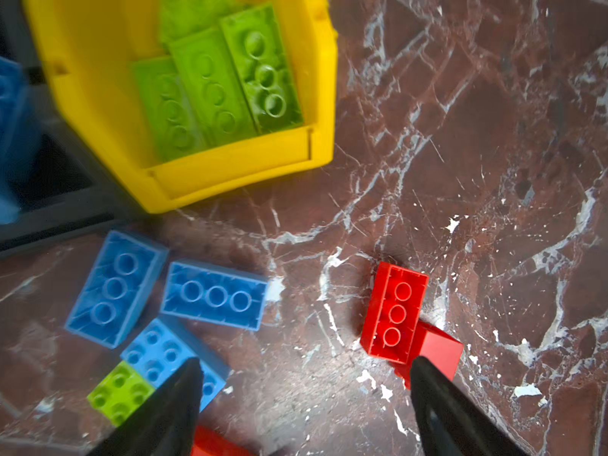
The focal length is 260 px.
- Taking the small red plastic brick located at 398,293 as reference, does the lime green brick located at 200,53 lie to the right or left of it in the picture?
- Left
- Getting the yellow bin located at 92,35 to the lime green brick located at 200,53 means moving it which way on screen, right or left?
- Right
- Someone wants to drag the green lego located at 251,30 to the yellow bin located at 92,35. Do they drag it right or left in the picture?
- Left
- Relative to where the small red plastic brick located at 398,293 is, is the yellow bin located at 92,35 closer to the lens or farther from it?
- Closer
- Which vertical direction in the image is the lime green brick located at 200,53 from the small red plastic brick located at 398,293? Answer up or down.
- Up
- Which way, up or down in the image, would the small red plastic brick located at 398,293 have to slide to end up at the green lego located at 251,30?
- Up
